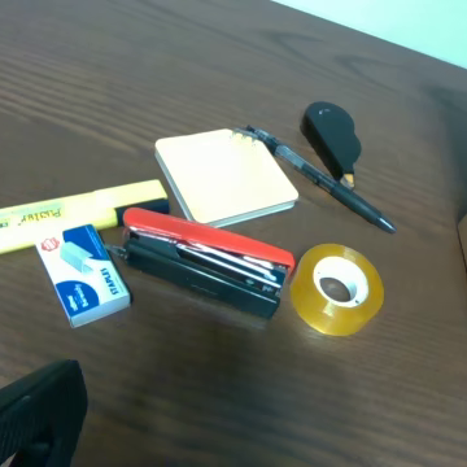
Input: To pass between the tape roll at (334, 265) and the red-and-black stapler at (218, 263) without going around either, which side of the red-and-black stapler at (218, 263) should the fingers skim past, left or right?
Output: right
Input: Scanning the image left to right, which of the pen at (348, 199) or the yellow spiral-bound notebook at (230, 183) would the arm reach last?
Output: the pen
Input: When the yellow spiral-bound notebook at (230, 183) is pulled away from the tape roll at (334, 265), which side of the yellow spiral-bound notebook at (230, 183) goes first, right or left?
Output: left
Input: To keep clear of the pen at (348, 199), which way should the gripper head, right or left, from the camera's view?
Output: left
